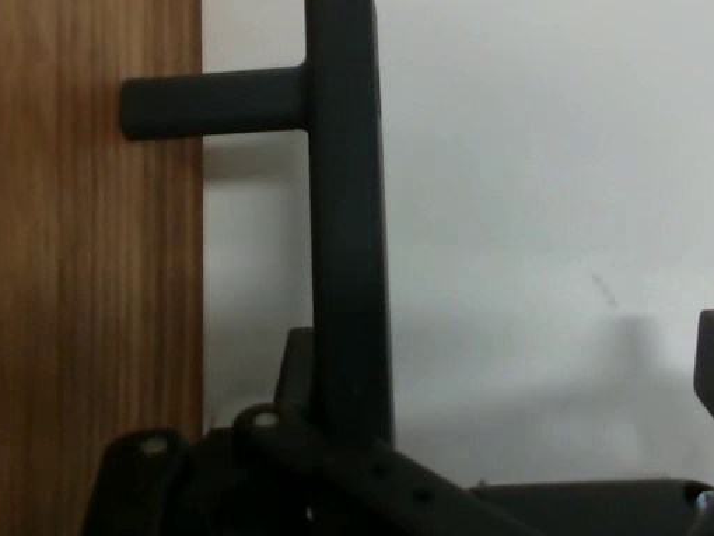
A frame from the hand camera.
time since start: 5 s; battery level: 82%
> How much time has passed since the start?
5 s
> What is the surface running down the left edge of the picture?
a brown wood-grain panel
> what is distance of point column 459, row 428 to the camera
9.1 inches.
> Depth of point column 655, row 255 from the viewer?
9.0 inches.
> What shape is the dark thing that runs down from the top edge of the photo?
a long straight bar
> farther from camera: the handle at column 345, row 189 or point column 259, row 59?
Point column 259, row 59.
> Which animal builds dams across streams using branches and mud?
a beaver
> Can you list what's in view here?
a dark bar handle, a wood-grain panel, a pale surface and black gripper parts
